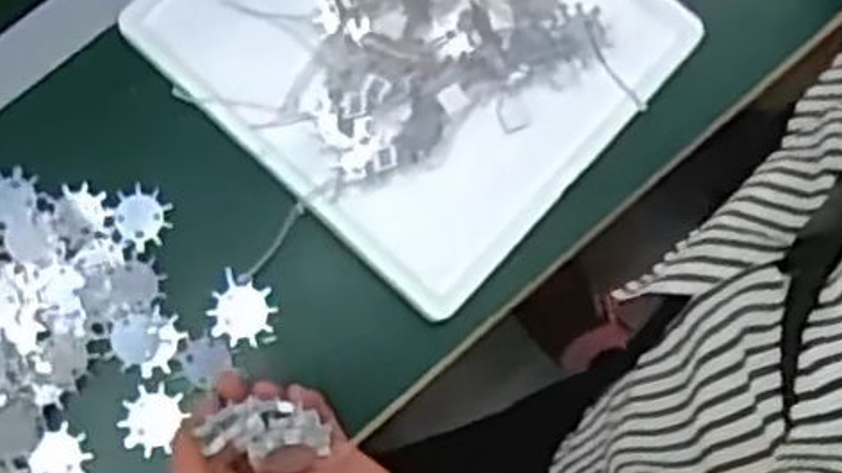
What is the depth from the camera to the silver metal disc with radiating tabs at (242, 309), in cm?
65.7
